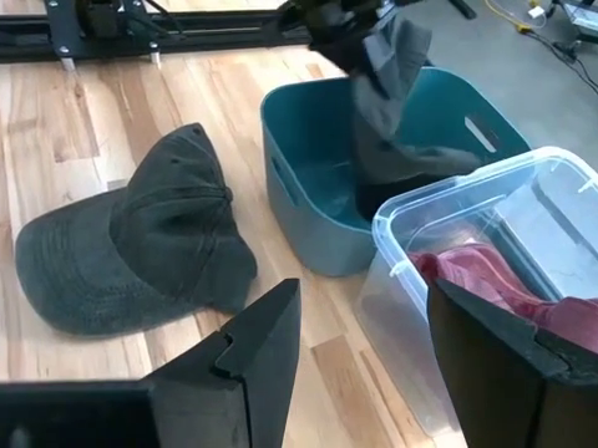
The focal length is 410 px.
- what is distance between the surface at (528,288) and the surface at (256,305)
In centimetres, please.
- approximately 46.3 cm
- Estimate the distance between the camera and the surface at (506,76). In centimetres, please.
- approximately 242.1 cm
- Let me check the distance from the surface at (55,108) to the surface at (470,189). In centimetres, please.
- approximately 48.6 cm
- The surface at (528,288) is less than 96 cm from camera, true?
- yes
- The surface at (55,108) or the surface at (496,391), which one's closer?
- the surface at (496,391)
- Any idea how far the surface at (496,391) is from the surface at (348,191) (centimetres)?
- approximately 44.0 cm
- Which lies at the greater depth: the surface at (256,305) or the surface at (348,191)?
- the surface at (348,191)
- how far away is the surface at (470,189) from the camera in this shot
In centimetres, please.
- approximately 34.1 cm
